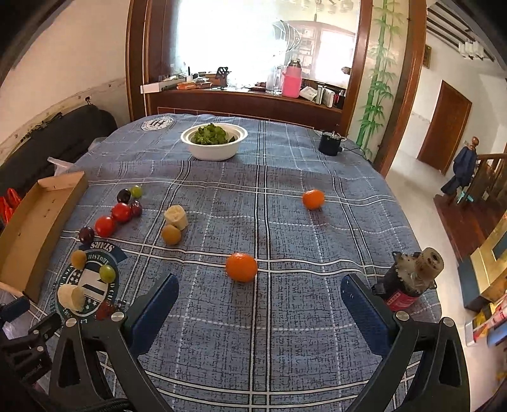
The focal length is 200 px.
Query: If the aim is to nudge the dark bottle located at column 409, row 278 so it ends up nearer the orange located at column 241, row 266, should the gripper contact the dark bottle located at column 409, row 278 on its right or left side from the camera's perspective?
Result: Right.
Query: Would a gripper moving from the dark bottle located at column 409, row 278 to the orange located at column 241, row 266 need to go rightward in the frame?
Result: No.
